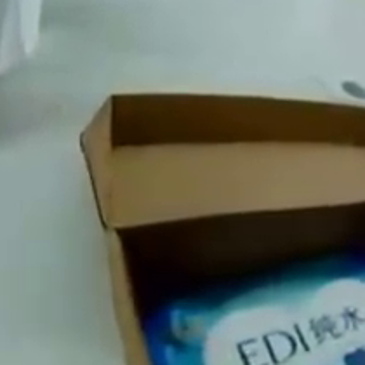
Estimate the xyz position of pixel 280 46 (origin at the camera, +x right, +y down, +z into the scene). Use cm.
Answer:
(12.6, -19.7, 49.2)

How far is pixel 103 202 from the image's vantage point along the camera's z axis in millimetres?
155

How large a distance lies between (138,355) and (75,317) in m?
0.115

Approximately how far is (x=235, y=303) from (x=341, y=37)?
0.542 m

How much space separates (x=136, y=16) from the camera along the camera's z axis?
1.660 feet

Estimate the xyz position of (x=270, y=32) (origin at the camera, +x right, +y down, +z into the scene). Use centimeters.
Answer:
(11.6, -23.1, 52.2)

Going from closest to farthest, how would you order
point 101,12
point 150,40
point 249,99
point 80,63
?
1. point 249,99
2. point 80,63
3. point 150,40
4. point 101,12

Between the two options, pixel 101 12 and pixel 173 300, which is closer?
pixel 173 300

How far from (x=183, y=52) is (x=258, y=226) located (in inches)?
12.87

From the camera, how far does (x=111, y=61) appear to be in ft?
1.361

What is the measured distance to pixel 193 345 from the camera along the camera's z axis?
0.175 metres

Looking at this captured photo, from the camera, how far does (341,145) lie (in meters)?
0.326

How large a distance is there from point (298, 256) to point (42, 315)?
16.7 centimetres

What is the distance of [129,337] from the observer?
123mm

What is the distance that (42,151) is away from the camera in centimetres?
31.1

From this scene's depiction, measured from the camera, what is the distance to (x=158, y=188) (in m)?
0.198

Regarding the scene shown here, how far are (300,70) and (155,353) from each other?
397mm

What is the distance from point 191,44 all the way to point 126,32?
0.094 m

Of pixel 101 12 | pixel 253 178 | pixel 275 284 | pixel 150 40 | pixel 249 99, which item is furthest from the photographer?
pixel 101 12

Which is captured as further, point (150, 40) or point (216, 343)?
point (150, 40)

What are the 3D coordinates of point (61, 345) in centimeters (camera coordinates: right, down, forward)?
(-8.3, 9.1, 20.5)

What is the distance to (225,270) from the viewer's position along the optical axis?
0.188 meters
